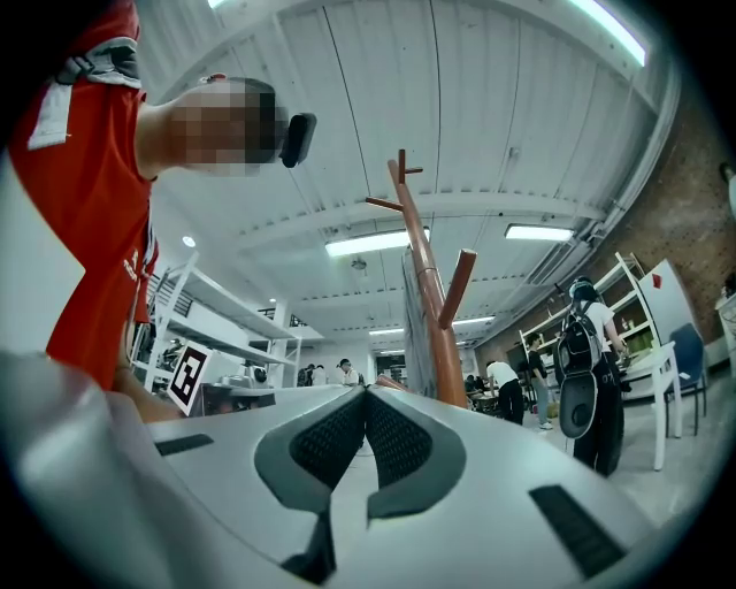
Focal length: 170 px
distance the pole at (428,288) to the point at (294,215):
7.2 feet
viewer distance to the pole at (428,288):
0.8 feet
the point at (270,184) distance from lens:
5.1 feet
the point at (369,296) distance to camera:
11.5 feet
